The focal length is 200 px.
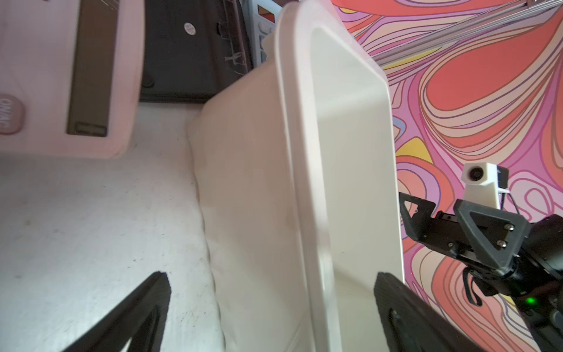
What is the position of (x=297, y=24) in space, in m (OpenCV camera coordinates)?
(0.008, -0.069, 0.098)

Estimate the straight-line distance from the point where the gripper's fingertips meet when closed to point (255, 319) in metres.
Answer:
0.092

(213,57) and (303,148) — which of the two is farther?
(213,57)

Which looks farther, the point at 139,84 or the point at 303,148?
the point at 139,84

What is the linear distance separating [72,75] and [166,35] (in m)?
0.075

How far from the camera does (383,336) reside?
0.245 meters

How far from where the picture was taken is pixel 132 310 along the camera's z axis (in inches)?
2.62

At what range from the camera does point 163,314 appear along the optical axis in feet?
0.276

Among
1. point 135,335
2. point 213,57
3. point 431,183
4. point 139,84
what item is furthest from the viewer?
point 431,183

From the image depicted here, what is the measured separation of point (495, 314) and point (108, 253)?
2.740 feet

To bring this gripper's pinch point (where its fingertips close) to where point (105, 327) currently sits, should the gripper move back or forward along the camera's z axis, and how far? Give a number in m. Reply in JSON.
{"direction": "back", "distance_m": 0.037}

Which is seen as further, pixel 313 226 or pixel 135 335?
pixel 313 226

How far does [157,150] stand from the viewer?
0.167m

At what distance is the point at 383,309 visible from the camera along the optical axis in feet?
0.300

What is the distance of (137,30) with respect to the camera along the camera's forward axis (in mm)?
126

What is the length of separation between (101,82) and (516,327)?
894mm

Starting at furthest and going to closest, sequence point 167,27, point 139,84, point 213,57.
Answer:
point 213,57 > point 167,27 > point 139,84

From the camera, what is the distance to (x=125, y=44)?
122mm

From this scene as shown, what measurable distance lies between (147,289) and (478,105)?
0.825 m

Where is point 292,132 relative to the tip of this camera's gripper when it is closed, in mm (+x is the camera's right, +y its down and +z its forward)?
(5, -70, 6)

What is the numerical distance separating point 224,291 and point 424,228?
32.7cm

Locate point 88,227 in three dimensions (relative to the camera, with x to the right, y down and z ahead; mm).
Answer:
(-131, 34, 132)

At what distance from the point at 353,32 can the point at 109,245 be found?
766 mm

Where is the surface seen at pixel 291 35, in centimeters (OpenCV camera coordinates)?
(0.5, -6.3, 9.6)

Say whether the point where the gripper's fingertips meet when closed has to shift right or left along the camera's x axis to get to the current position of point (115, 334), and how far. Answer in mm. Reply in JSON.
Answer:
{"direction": "left", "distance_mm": 50}

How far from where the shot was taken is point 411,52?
68.1 cm

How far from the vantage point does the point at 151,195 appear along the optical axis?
0.162 metres
